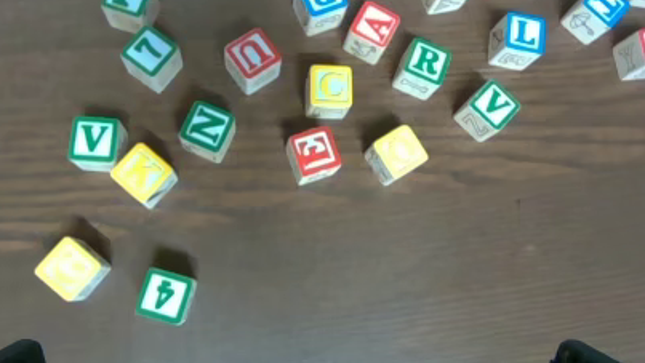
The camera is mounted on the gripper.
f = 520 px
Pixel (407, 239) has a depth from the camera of 38.5 centimetres.
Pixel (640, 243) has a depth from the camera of 41.3 centimetres.
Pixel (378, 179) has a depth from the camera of 39.0 centimetres.
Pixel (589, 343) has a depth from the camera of 39.1 centimetres.
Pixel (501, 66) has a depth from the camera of 42.4 centimetres.
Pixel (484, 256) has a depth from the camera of 39.2 centimetres.
